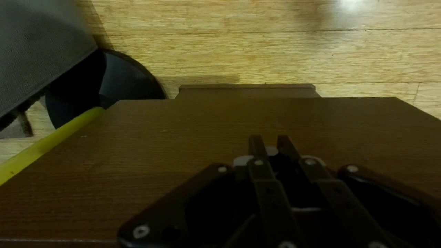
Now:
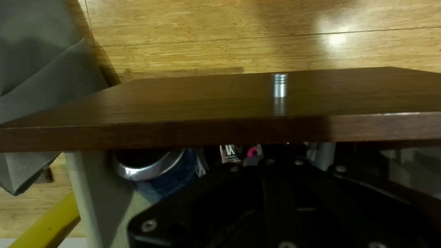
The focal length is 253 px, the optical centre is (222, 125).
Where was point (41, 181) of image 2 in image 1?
[19, 134]
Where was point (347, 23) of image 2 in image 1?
out of view
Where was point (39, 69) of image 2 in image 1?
out of view
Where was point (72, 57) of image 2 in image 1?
out of view
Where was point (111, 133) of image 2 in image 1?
out of view
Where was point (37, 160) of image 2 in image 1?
[3, 102]
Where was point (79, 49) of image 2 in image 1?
out of view
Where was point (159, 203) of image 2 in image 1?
on the gripper
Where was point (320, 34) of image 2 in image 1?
out of view
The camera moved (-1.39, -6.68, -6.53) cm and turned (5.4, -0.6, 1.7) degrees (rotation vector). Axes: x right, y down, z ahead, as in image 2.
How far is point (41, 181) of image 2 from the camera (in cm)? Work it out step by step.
In image 1: (19, 134)
Lens distortion: small
Corrected for the turn = (19, 134) rotated by (-5.4, 0.6, -1.7) degrees = (22, 164)
Disparity in x = 22 - 41 = -19 px
Pixels from centre = 22 - 222 = -200 px
Depth = (focal length * move right - pixels from centre * move ahead) / disparity = (253 * (-1.39) - (-200) * (-6.53)) / (-19) = (-351.67 - 1306) / (-19) = -1657.67 / (-19) = 87.2 cm
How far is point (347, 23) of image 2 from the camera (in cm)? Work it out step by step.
In image 1: out of view, so can't triangulate
Depth by eye ~ 67.7 cm
